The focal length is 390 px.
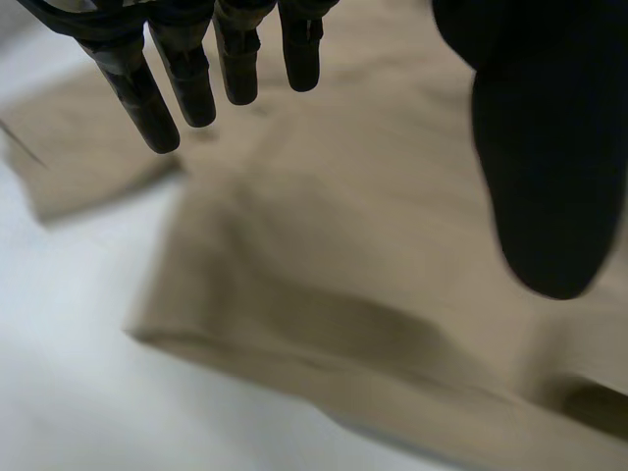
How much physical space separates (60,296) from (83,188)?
0.10 m

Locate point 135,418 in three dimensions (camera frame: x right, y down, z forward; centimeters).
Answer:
(-9.5, 9.5, 20.2)

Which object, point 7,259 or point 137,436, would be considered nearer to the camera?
point 137,436

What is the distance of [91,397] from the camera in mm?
210

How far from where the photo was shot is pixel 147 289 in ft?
0.82

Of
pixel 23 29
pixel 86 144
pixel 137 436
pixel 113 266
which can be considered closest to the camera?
pixel 137 436

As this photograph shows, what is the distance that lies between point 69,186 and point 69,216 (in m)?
0.04

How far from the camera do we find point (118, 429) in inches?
7.85

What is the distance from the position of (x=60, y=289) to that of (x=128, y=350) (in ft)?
0.25

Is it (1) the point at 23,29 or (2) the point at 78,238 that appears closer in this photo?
(2) the point at 78,238

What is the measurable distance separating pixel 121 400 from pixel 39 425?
44 millimetres

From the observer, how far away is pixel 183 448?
19.4cm

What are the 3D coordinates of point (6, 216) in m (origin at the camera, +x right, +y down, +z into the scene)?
(-0.258, -0.019, 0.319)

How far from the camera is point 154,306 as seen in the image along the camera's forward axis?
24.2 centimetres

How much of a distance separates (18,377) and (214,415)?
12.3 centimetres

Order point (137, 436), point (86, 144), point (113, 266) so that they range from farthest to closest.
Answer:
point (86, 144), point (113, 266), point (137, 436)

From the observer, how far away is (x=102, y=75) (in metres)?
0.43

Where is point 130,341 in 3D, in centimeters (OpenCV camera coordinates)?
(-11.0, 6.1, 22.7)

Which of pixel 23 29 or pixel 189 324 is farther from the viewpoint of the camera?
pixel 23 29

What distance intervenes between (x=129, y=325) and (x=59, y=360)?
0.04m

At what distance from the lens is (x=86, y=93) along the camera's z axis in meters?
0.42

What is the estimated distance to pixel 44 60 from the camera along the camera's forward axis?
0.51m

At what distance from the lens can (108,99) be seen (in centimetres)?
39.8
